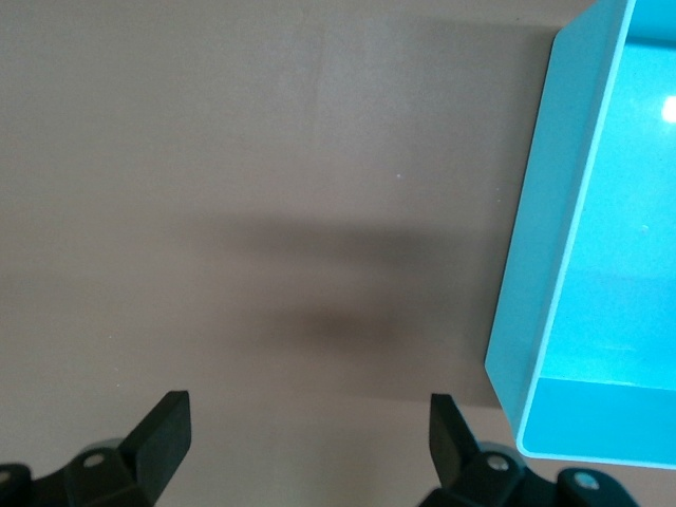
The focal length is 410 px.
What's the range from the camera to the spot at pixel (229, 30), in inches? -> 12.3 in.
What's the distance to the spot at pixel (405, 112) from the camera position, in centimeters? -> 32.9 cm.
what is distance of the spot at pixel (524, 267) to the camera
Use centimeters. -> 31.8 cm.
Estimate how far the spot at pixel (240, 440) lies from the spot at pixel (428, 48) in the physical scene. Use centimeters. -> 39.7 cm.
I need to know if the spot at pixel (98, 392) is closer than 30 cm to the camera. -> No.
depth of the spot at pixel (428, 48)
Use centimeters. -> 31.7 cm.
